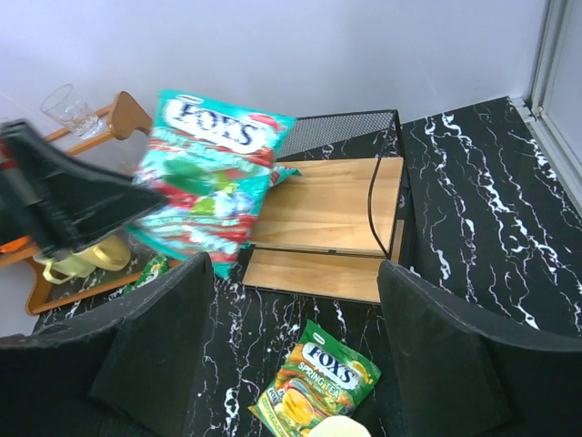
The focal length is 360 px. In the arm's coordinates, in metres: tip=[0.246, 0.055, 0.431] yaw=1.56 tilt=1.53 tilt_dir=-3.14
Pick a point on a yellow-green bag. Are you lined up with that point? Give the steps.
Yellow-green bag: at (314, 382)
Where the gripper would land if it went straight down: (409, 420)
Offset right in the picture ~ -0.120 m
Offset up in the picture ~ 0.051 m
Picture right, in the arm's axes = (cos(yaw), sin(yaw)) = (cos(1.56), sin(1.56)) = (0.011, 1.000)
Picture up, in the arm's axes = (-sin(yaw), cos(yaw)) = (-1.000, 0.011)
Move = offset right * picture right + offset up * picture up = -0.120 * (0.011, 1.000) + 0.051 * (-1.000, 0.011) = (-0.052, -0.119) m
Goal = tip + move = (0.246, 0.055) + (-0.052, -0.119) = (0.194, -0.064) m
Length of the move = sqrt((-0.052)**2 + (-0.119)**2) = 0.130 m
Lined up (within 0.02 m)? 0.130 >= 0.02, so no
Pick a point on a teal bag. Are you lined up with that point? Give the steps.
Teal bag: at (205, 155)
Where the gripper would land if it went straight down: (409, 420)
Offset right in the picture ~ -0.105 m
Offset up in the picture ~ 0.169 m
Picture right, in the arm's axes = (cos(yaw), sin(yaw)) = (cos(1.56), sin(1.56)) = (0.011, 1.000)
Picture up, in the arm's axes = (-sin(yaw), cos(yaw)) = (-1.000, 0.011)
Move = offset right * picture right + offset up * picture up = -0.105 * (0.011, 1.000) + 0.169 * (-1.000, 0.011) = (-0.170, -0.103) m
Goal = tip + move = (0.246, 0.055) + (-0.170, -0.103) = (0.076, -0.048) m
Length of the move = sqrt((-0.170)**2 + (-0.103)**2) = 0.199 m
Lined up (within 0.02 m)? 0.199 >= 0.02, so no
